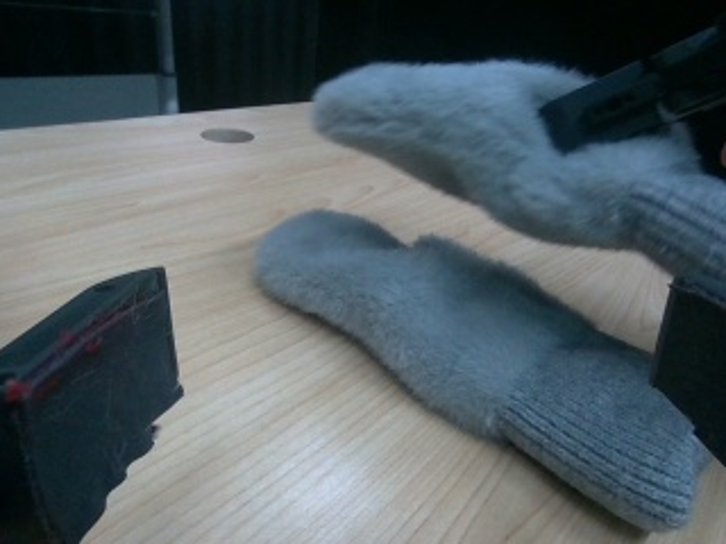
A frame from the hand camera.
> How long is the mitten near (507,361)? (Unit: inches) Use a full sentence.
The actual length of the mitten near (507,361) is close to 7.8 in.
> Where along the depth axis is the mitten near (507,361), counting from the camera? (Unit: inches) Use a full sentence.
The picture puts the mitten near (507,361) at a depth of 7.5 in.
